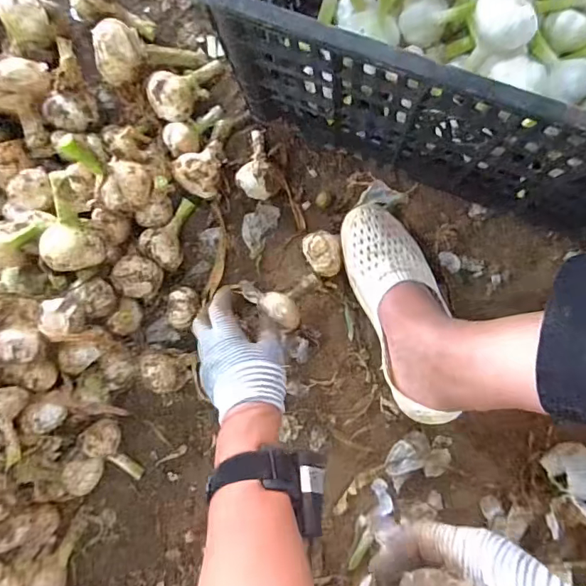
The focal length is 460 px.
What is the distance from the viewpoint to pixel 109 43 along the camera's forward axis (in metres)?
0.49

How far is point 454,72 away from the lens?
0.29 meters

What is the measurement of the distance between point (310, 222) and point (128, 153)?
0.717ft

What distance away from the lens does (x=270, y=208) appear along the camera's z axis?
1.782ft

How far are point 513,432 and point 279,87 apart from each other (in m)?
0.44

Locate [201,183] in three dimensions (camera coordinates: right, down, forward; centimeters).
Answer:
(-10.1, -12.2, 49.9)

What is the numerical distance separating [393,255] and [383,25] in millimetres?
216

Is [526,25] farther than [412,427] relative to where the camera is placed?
No

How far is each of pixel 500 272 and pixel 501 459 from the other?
0.20 meters

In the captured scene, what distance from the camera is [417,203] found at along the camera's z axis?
0.53 meters

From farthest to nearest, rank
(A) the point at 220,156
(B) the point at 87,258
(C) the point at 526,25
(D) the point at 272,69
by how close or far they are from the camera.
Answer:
(A) the point at 220,156 > (B) the point at 87,258 > (D) the point at 272,69 > (C) the point at 526,25

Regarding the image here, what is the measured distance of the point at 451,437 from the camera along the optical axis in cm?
51.1

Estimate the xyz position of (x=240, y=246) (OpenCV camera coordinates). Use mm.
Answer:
(-64, -58, 555)

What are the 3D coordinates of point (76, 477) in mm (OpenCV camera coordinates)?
(-241, 205, 518)

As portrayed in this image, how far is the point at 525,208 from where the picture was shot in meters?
0.49

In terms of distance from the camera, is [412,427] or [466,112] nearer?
[466,112]

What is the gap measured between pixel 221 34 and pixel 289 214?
0.715 feet

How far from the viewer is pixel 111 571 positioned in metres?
0.54

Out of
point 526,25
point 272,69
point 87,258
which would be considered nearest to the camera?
point 526,25

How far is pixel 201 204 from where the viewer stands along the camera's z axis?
0.55m

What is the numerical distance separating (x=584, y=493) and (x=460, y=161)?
1.169ft

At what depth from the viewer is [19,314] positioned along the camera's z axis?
464 mm

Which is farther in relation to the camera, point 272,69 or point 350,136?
point 350,136
